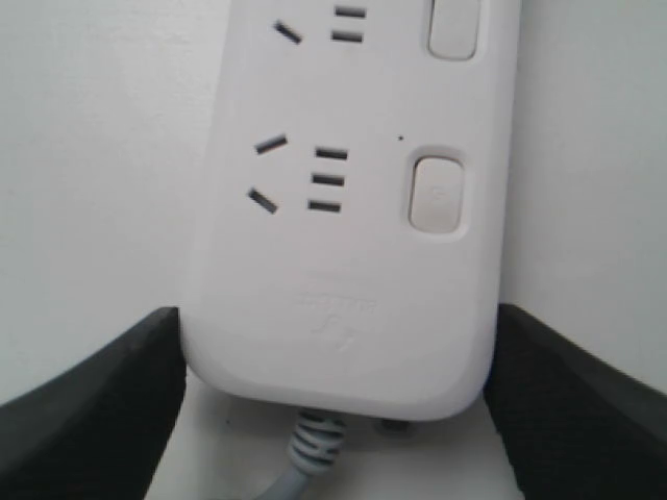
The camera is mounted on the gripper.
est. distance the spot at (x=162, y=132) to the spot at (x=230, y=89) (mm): 45
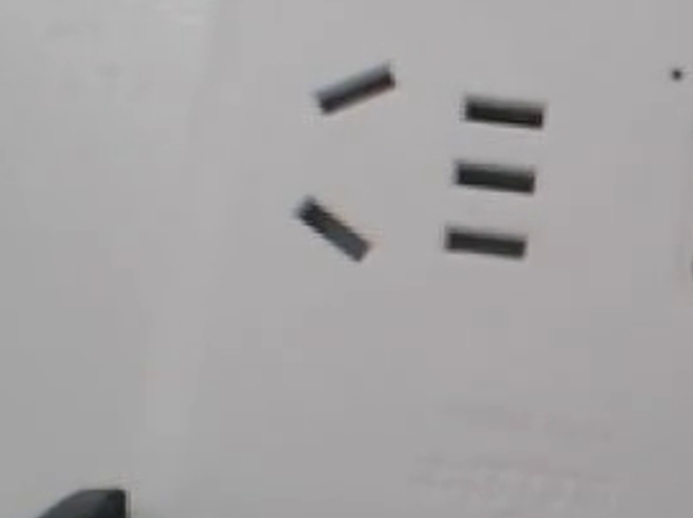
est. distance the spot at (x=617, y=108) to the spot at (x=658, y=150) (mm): 5
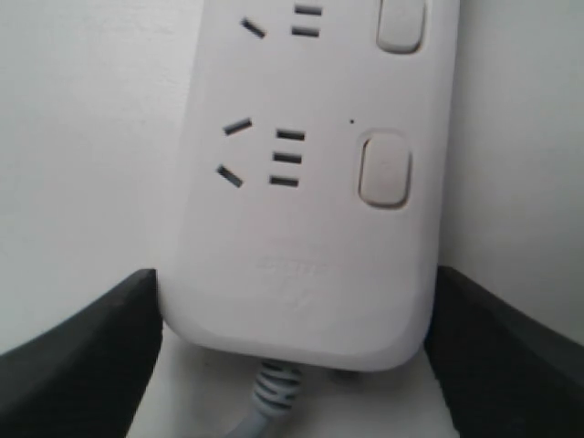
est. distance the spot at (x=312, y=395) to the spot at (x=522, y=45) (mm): 132
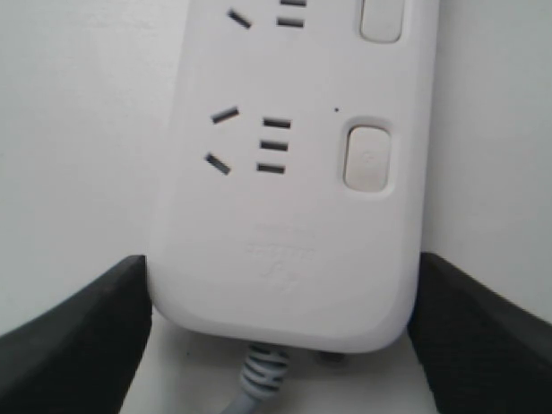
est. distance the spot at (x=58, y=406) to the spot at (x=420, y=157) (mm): 92
